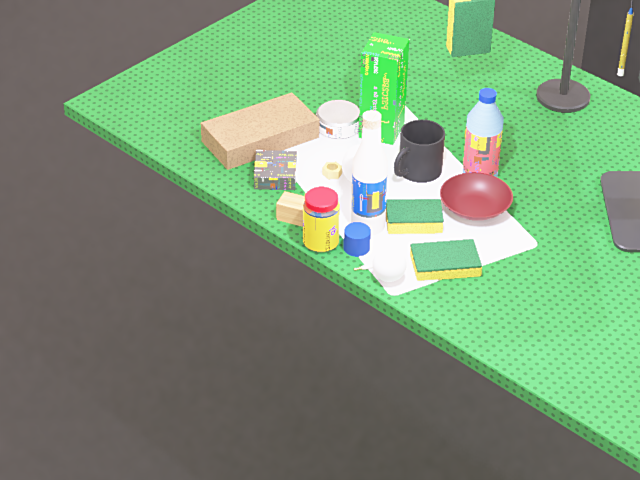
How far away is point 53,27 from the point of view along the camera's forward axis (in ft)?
15.251

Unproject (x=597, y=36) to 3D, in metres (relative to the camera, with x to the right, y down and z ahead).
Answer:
(0.729, -0.535, 4.028)

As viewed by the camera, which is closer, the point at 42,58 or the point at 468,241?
the point at 468,241

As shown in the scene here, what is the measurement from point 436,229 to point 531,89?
1.616 feet

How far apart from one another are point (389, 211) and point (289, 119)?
1.009 ft

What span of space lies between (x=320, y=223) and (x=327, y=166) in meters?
0.236

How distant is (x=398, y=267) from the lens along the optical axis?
2.513m

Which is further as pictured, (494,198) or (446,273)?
(494,198)

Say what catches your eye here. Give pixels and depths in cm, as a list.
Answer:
- bottle (370,176): 255.5 cm
- sponge (414,216): 263.2 cm

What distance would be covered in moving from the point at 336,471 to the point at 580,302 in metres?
0.963

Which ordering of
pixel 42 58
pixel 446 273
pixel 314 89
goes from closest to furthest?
pixel 446 273
pixel 314 89
pixel 42 58

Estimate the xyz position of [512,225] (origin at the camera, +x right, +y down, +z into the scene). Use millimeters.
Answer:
(335, -25, 2664)

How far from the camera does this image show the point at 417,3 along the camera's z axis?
322.6cm

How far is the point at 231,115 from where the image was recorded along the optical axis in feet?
9.293

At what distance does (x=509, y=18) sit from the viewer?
185.66 inches

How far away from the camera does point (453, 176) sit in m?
2.721

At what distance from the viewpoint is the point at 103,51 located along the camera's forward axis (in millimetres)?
4550

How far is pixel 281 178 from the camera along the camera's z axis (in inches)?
106.93
